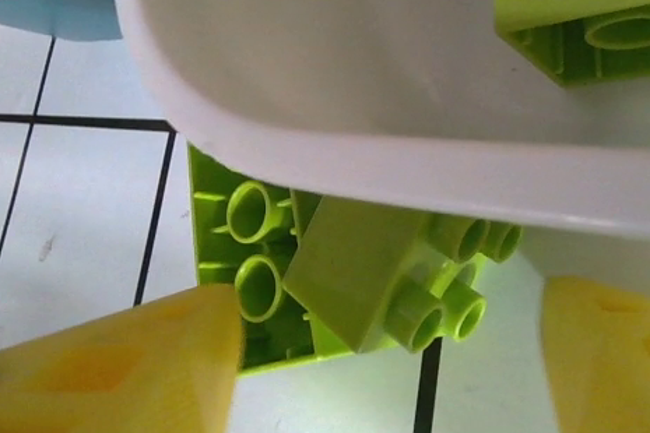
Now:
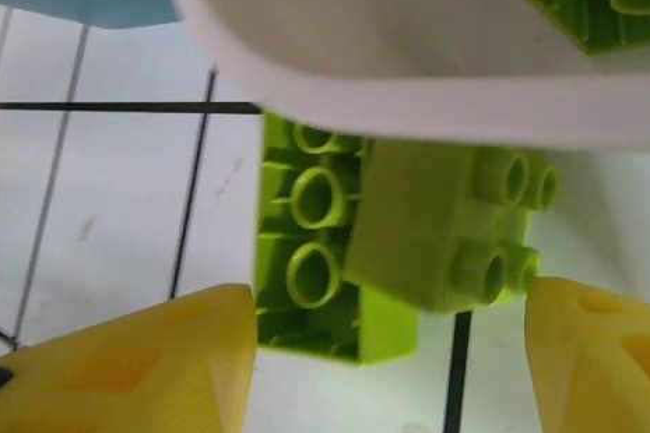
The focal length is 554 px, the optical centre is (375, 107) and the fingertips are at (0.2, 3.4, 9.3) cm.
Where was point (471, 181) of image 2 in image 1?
[432, 228]
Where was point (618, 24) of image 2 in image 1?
[594, 56]
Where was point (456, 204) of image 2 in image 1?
[407, 244]
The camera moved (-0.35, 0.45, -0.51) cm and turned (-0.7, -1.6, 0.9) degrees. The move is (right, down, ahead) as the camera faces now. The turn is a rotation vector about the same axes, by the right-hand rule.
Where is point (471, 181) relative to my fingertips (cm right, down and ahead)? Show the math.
Same point in image 1: (432, 228)
Lens distortion: small
Corrected for the turn = (432, 228) rotated by (0.7, 1.6, -0.9) degrees = (449, 220)
Disparity in y = 220 - 181 = 39 px
Pixels from centre = 220 - 107 = 113 px
Depth = (focal length × move down - pixels from centre × move ahead) / disparity = (554 × 0.45 - 113 × (-0.51)) / 39 = (249.3 - (-57.63)) / 39 = 306.93 / 39 = 7.9 cm
Right of the camera = (x - centre x) × depth / focal length = (471 - 375) × 7.9 / 554 = 1.4 cm
Down from the camera = (y - centre y) × depth / focal length = (181 - 107) × 7.9 / 554 = 1.1 cm
Offset = (right, down, depth) - fingertips = (1.4, 1.1, 7.9) - (0.2, 3.4, 9.3) = (1.2, -2.3, -1.4) cm
Between the fingers? no
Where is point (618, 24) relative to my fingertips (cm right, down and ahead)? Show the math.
Same point in image 1: (594, 56)
Lens distortion: small
Corrected for the turn = (594, 56) rotated by (0.7, 1.6, -0.9) degrees = (611, 45)
Disparity in y = 45 - 24 = 21 px
Pixels from centre = 45 - 107 = -62 px
Depth = (focal length × move down - pixels from centre × move ahead) / disparity = (554 × 0.45 - (-62) × (-0.51)) / 21 = (249.3 - 31.62) / 21 = 217.68 / 21 = 10.4 cm
Right of the camera = (x - centre x) × depth / focal length = (618 - 375) × 10.4 / 554 = 4.6 cm
Down from the camera = (y - centre y) × depth / focal length = (24 - 107) × 10.4 / 554 = -1.6 cm
Offset = (right, down, depth) - fingertips = (4.6, -1.6, 10.4) - (0.2, 3.4, 9.3) = (4.4, -5.0, 1.1) cm
Between the fingers? no
